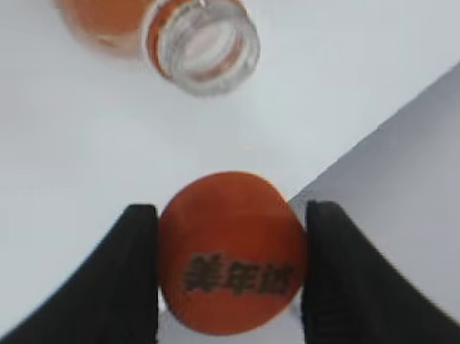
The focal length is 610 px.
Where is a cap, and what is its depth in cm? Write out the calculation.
Pixel: (232, 253)
Opposite edges: (232, 172), (232, 334)
Span in the image = 334 - 172 = 162 px
Actual span ~ 3.1 cm
Distance = focal length * actual span / span in the image = 610 * 3.1 / 162 = 11.7 cm
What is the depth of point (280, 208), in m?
0.115
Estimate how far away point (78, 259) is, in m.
0.485
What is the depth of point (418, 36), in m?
0.528
